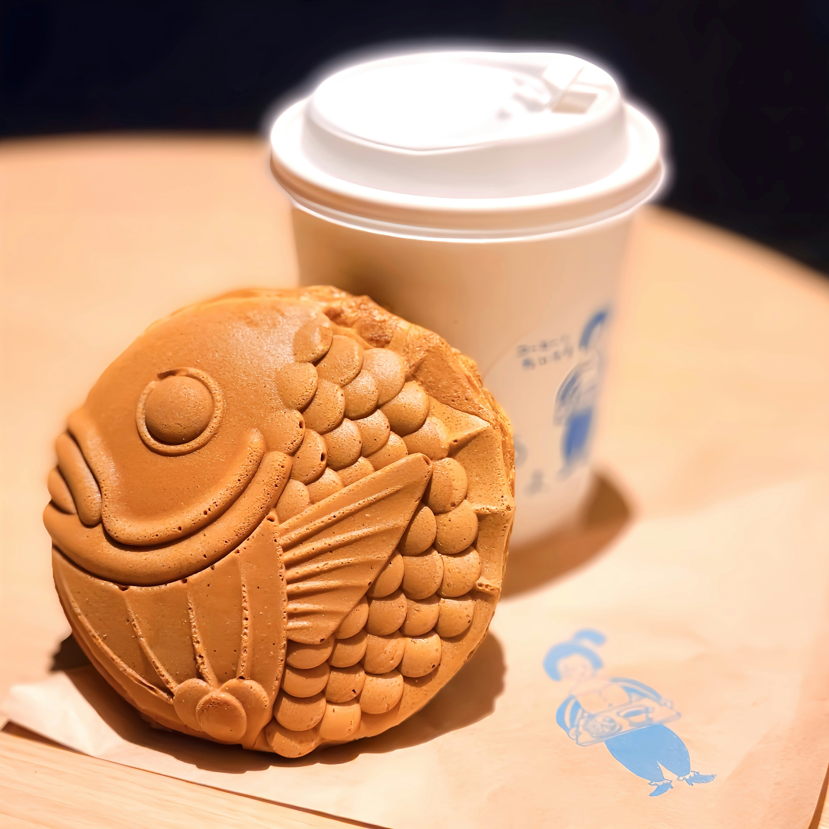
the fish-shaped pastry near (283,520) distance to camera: 0.31 m.
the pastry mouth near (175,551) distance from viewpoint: 0.30 m.
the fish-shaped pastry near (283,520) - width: 0.10 m.
